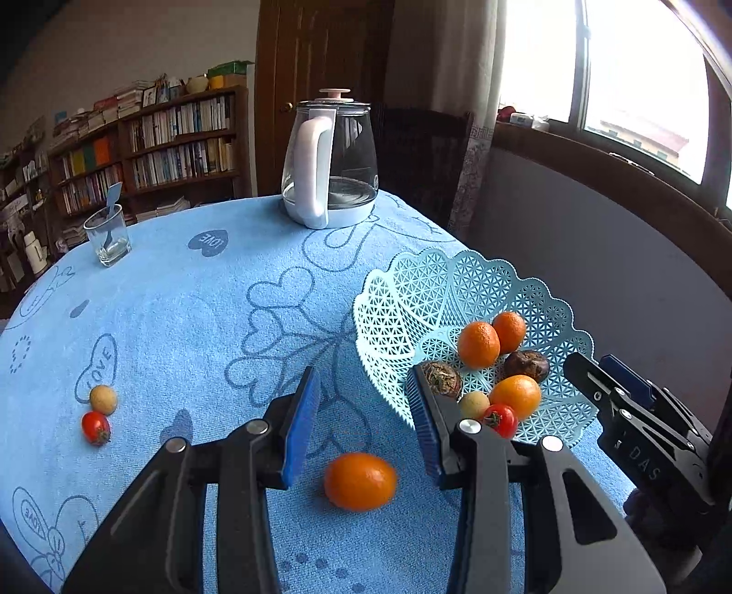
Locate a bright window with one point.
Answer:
(640, 92)

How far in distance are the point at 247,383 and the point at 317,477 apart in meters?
0.091

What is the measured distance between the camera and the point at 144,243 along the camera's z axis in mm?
341

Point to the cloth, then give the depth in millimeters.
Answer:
(182, 320), 238 millimeters

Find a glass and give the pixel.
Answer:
(107, 236)

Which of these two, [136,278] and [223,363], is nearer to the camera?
[223,363]

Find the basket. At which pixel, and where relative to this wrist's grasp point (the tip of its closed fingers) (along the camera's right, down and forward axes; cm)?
(411, 283), offset (4.6, -5.1, 13.1)

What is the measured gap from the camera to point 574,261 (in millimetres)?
627

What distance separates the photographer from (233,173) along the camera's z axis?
4.632 feet

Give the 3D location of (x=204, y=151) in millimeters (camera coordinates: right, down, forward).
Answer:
(-940, -889, 1300)

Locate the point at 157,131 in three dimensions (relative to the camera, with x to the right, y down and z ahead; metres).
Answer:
(-1.239, -1.024, 1.120)

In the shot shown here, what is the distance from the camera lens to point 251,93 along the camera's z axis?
1.274 metres

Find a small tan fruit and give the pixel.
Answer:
(104,399)

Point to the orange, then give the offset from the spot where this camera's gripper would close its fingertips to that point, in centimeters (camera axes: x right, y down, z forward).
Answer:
(360, 481), offset (-0.1, 5.6, -1.0)

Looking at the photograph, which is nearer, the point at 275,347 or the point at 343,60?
the point at 275,347

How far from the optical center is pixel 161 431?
0.153 meters

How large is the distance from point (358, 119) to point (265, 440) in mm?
399

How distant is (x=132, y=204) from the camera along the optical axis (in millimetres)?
1320

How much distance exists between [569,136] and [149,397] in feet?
3.748

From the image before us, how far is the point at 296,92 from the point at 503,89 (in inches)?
46.88

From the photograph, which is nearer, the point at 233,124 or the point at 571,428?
the point at 571,428

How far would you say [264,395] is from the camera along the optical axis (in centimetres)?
19.3

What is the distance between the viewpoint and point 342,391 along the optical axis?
203 millimetres
